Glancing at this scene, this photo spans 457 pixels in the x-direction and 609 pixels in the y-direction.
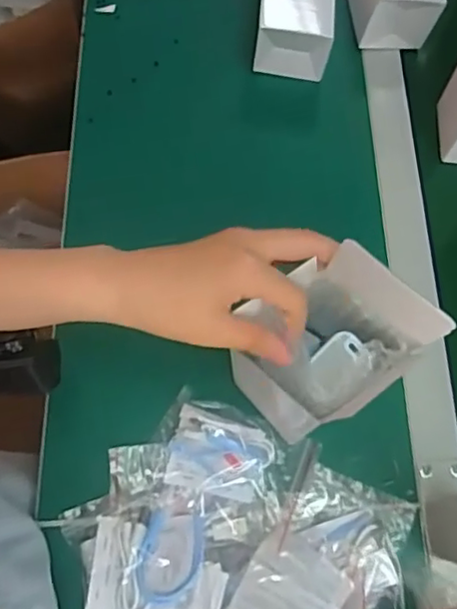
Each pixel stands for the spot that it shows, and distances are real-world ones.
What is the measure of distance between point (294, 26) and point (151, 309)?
1.164 feet

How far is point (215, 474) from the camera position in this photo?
490 millimetres

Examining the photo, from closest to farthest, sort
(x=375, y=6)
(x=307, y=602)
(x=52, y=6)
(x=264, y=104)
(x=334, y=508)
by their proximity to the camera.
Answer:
(x=307, y=602)
(x=334, y=508)
(x=375, y=6)
(x=264, y=104)
(x=52, y=6)

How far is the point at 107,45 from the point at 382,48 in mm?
294

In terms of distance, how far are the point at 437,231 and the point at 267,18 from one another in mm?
329

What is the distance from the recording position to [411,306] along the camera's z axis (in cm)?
29.5

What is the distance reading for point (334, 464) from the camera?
50.7 centimetres

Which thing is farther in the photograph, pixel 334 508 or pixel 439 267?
pixel 439 267

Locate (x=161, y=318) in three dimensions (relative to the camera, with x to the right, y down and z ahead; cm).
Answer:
(-3.5, 0.7, 33.1)

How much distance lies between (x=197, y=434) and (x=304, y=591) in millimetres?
135

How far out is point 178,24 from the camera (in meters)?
0.618

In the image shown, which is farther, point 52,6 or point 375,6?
point 52,6

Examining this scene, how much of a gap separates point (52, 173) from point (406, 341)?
0.878 meters

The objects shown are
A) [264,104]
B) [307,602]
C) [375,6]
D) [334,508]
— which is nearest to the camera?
[307,602]

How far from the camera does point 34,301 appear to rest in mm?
334

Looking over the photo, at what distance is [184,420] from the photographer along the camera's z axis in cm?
50.2

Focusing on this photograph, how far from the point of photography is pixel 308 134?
60.6 cm

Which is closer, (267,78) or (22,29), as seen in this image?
(267,78)

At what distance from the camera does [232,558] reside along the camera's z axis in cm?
46.9

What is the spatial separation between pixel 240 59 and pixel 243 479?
408mm

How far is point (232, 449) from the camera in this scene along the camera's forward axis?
49.9 centimetres

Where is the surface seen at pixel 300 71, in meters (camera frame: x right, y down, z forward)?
(0.075, -0.241, 0.595)

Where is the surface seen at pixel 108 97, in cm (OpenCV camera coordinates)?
(-12.2, -21.2, 60.2)
